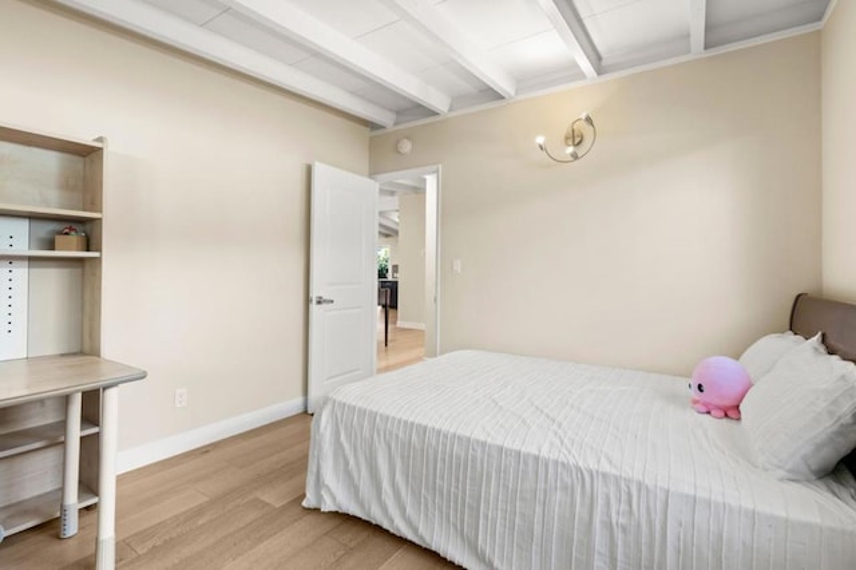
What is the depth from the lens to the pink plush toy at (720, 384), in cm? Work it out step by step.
Edge pixels: (720, 355), (720, 418)
Real size across the line of sight ~ 26.6 cm
Size in pixels = 418 - 355 = 63 px
Focal length ~ 420 px
Distance = focal length * real size / size in pixels = 420 * 26.6 / 63 = 177.3 cm
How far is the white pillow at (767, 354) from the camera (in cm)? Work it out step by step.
Edge pixels: (751, 380), (803, 337)
Real size across the line of sight ~ 31.3 cm
Size in pixels = sqrt((803 - 751)**2 + (380 - 337)**2) = 67 px
Distance = focal length * real size / size in pixels = 420 * 31.3 / 67 = 196.2 cm
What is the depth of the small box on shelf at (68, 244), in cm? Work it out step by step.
Edge pixels: (53, 242), (86, 242)
Real size across the line of sight ~ 16.0 cm
Size in pixels = 86 - 53 = 33 px
Distance = focal length * real size / size in pixels = 420 * 16.0 / 33 = 203.6 cm
